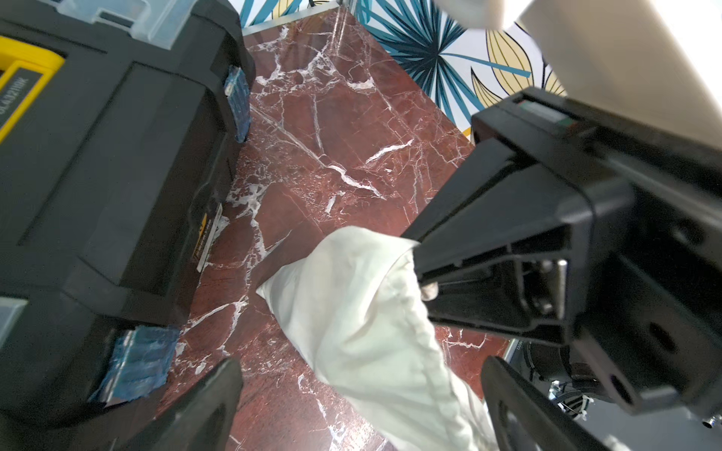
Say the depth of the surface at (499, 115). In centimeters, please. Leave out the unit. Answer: 10.1
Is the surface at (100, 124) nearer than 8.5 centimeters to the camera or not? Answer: no
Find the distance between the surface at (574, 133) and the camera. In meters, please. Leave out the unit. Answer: 0.077
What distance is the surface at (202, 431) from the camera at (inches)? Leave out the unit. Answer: 3.0
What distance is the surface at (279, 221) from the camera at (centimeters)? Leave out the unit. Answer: 37.7
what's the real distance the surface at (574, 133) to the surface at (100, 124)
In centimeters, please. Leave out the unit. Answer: 27.0
